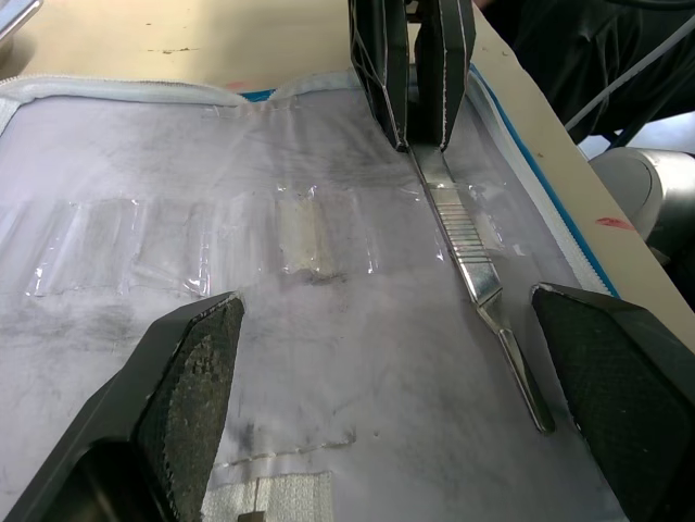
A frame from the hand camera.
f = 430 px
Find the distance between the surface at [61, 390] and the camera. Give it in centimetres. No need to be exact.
I'd say 10 cm.
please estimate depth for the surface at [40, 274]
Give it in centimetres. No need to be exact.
Approximately 11 cm.
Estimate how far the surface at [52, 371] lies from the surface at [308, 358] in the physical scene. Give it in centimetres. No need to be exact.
roughly 6 cm
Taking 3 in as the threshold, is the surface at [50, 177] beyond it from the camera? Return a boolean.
True
